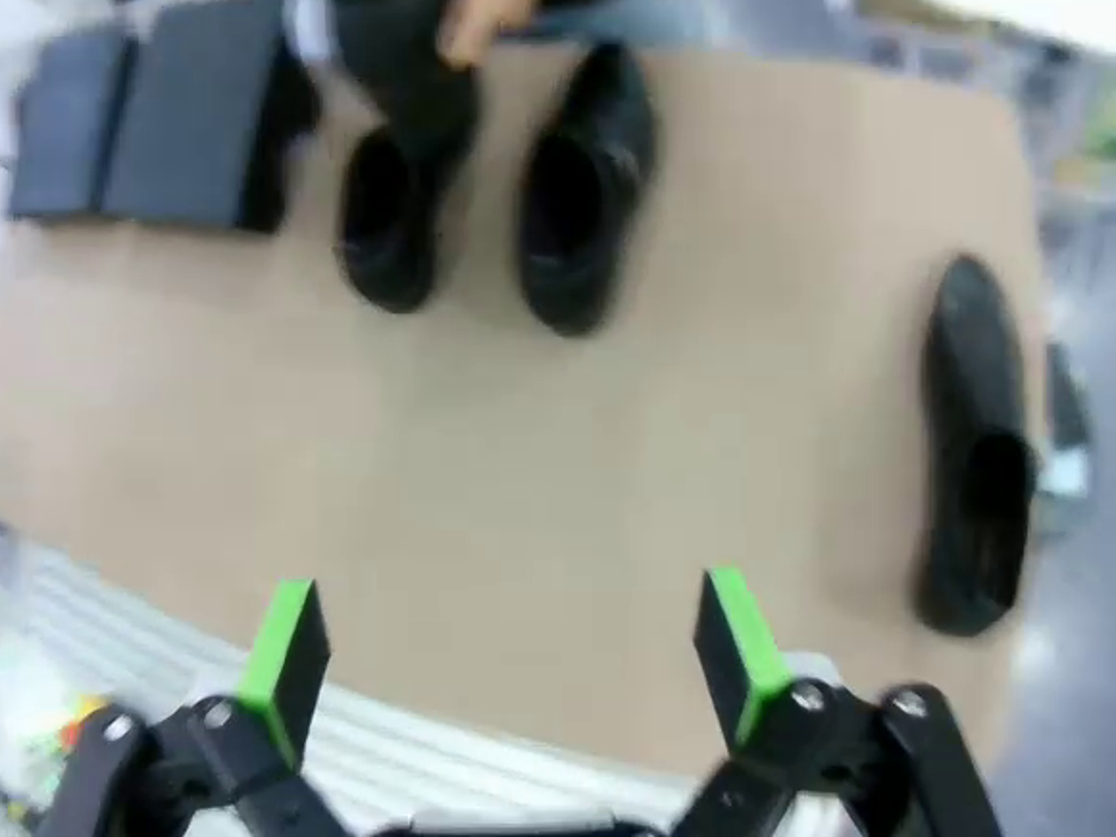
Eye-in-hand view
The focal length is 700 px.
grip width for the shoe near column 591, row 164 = 8.4 cm
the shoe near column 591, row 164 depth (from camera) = 48.7 cm
